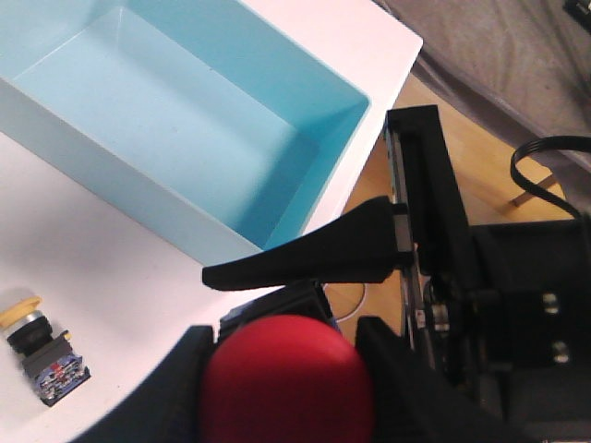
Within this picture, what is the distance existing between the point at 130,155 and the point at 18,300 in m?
0.156

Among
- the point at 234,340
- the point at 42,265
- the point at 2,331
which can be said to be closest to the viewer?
the point at 234,340

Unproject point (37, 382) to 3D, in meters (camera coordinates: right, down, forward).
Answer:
(-0.179, 0.126, 0.316)

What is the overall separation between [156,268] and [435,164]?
30.7 centimetres

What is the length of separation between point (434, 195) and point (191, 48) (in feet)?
1.382

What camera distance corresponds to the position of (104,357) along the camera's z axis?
36.7 centimetres

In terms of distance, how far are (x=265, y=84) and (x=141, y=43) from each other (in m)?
0.138

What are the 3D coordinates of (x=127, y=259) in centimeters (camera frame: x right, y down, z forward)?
(-14.9, 5.2, 40.4)

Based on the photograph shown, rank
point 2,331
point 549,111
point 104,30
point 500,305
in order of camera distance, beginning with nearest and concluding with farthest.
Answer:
point 500,305, point 2,331, point 104,30, point 549,111

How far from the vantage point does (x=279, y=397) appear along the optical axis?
85 millimetres

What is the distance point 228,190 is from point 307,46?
0.868 ft

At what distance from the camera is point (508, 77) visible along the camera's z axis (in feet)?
3.529

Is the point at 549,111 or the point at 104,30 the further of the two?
the point at 549,111

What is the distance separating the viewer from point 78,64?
451mm

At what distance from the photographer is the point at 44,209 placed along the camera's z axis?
0.391m

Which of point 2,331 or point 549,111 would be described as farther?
point 549,111

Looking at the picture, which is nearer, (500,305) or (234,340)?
(234,340)

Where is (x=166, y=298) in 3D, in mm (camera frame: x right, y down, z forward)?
(-115, 87, 405)

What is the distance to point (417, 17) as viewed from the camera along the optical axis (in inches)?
39.60

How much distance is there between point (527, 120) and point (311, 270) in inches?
40.54

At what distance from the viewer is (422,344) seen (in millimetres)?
149

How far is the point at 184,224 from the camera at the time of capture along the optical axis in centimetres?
38.2

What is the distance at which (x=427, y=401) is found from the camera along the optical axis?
0.071 meters
